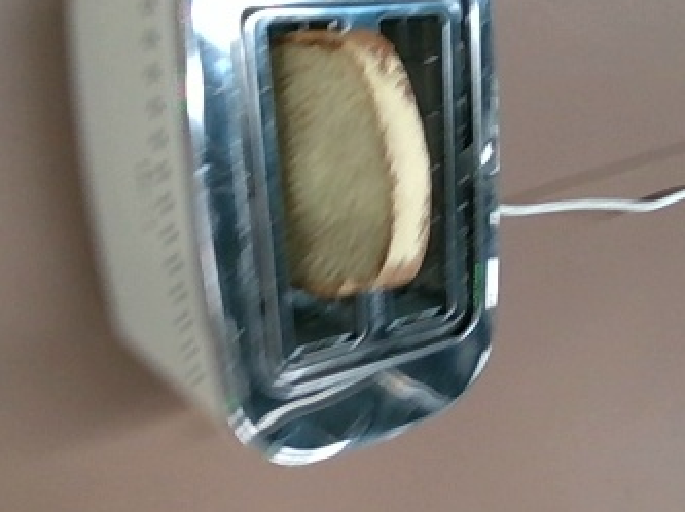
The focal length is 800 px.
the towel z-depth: Towel not visible
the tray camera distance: Not in this picture
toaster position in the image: 134,204
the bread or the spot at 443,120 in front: The bread
